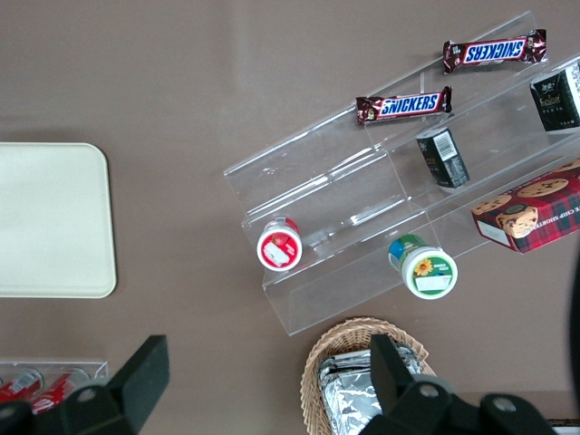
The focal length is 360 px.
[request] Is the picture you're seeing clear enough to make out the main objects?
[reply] Yes, the main objects are reasonably sharp and evenly lit.
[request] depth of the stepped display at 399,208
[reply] Around 22.7 in
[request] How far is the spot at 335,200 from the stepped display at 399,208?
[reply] Around 4.0 in
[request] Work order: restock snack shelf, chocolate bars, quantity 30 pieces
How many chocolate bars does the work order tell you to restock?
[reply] The work order calls for 30 pieces.
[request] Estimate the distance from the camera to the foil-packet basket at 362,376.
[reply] Around 21.6 in
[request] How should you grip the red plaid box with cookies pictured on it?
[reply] Gently by its sides, without crushing it.
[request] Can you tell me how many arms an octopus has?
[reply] An octopus has eight arms.
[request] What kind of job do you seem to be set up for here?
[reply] It looks like arranging or picking snacks and small goods on a store-style display.
